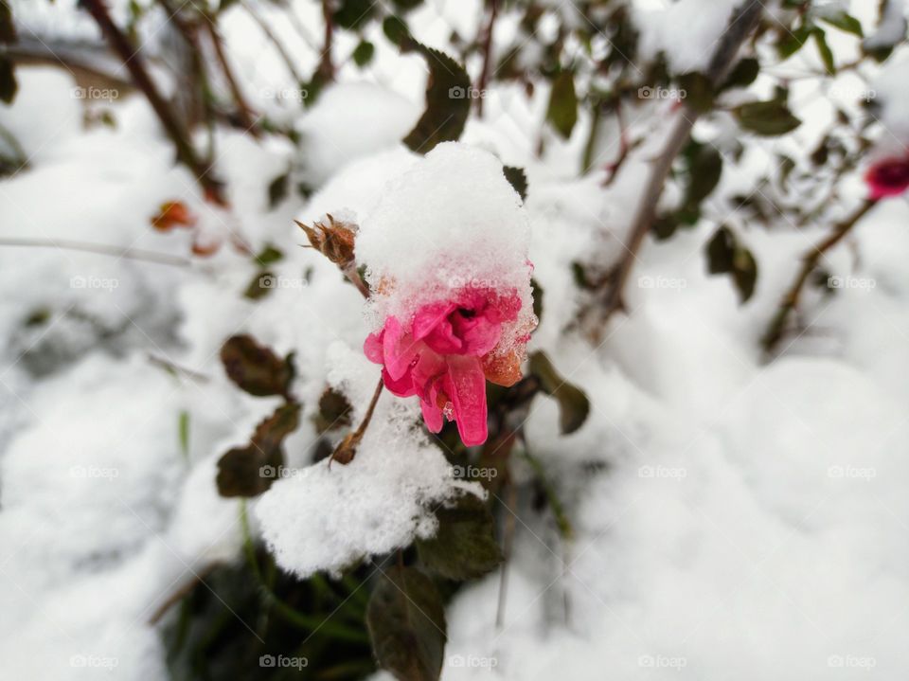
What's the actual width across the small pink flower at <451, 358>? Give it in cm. around 4.4 cm
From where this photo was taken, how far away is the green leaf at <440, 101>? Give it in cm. around 22.5 cm
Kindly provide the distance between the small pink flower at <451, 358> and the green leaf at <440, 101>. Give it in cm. around 11.1 cm
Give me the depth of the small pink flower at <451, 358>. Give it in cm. around 17.2 cm
